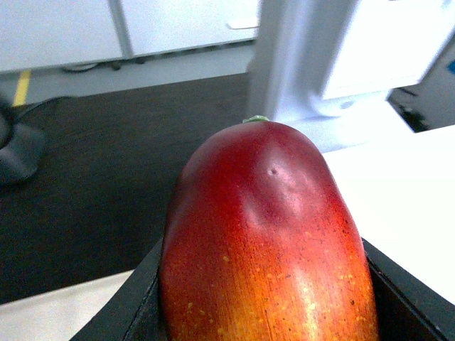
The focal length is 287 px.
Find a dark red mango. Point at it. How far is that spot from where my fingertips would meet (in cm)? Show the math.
Where the fingertips would meet: pixel (259, 241), depth ~ 10.0 cm
Dark red mango: pixel (267, 242), depth ~ 6.9 cm
Forward = object depth - fingertip depth = 6.9 - 10.0 = -3.1 cm
Right of the fingertips ~ -0.1 cm
Down from the fingertips ~ -0.7 cm
Total distance = sqrt(forward**2 + right**2 + down**2) = sqrt((-3.1)**2 + (-0.1)**2 + (-0.7)**2) = 3.2 cm
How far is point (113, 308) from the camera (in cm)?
6.7
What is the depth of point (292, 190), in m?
0.076
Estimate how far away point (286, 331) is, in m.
0.063
